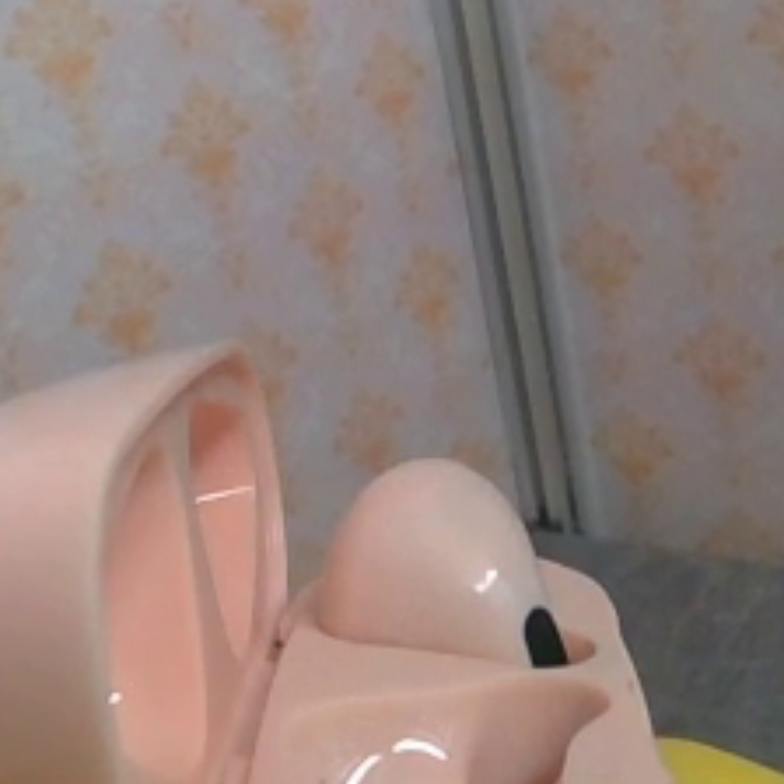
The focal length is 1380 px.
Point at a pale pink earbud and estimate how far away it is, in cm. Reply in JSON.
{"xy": [435, 568], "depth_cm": 7.7}
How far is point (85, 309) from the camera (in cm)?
63.3
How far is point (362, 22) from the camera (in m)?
0.774
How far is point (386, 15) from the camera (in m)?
0.789
